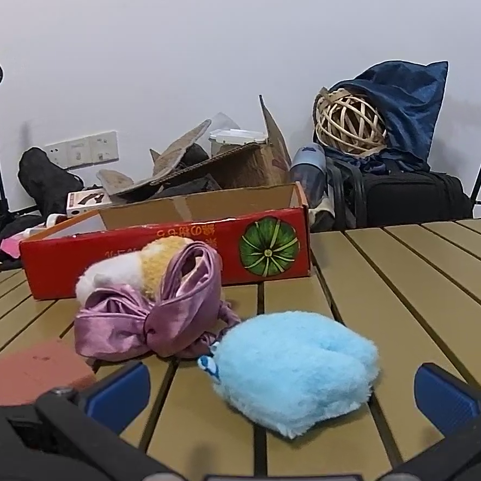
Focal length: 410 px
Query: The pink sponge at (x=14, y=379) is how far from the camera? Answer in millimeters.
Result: Depth: 183 mm.
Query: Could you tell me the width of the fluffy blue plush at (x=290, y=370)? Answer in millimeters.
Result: My estimate is 79 mm.
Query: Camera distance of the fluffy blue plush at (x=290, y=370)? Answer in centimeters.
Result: It's 18.5 cm away.
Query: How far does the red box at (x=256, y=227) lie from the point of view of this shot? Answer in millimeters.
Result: Looks like 389 mm.
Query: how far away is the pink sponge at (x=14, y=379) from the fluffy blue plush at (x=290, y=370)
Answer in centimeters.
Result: I get 15.3 cm.
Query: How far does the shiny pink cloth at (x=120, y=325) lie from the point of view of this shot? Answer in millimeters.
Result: I'd say 262 mm.
